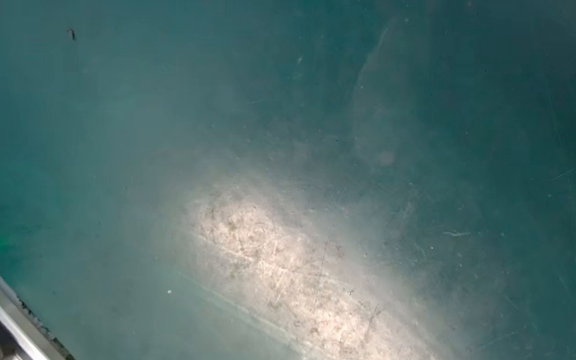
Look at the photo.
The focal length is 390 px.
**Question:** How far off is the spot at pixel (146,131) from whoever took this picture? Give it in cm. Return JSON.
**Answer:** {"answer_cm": 29.0}

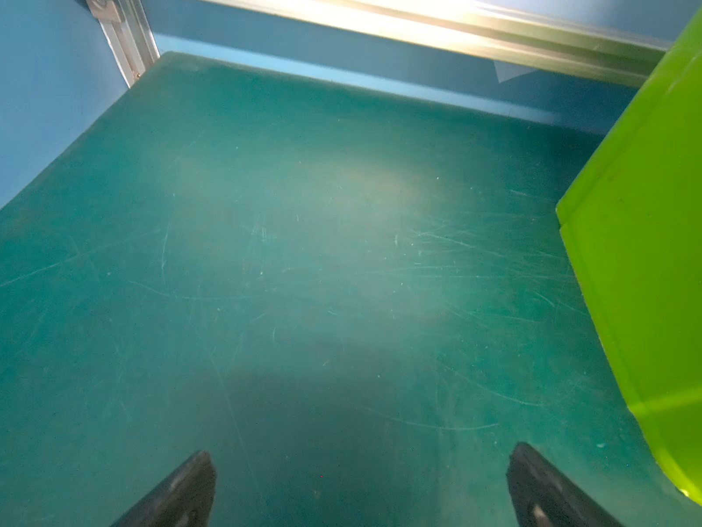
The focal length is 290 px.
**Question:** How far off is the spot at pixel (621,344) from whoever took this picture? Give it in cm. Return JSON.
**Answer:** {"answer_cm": 17.6}

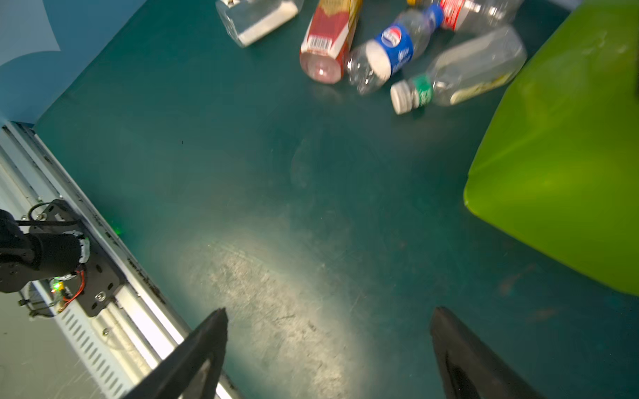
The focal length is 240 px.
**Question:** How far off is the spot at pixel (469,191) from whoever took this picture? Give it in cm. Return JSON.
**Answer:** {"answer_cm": 31.6}

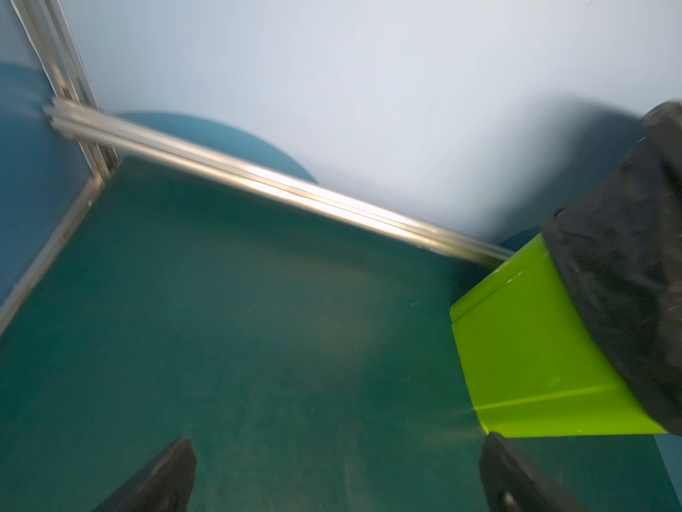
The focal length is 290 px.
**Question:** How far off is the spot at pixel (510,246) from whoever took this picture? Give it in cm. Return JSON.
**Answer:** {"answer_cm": 62.5}

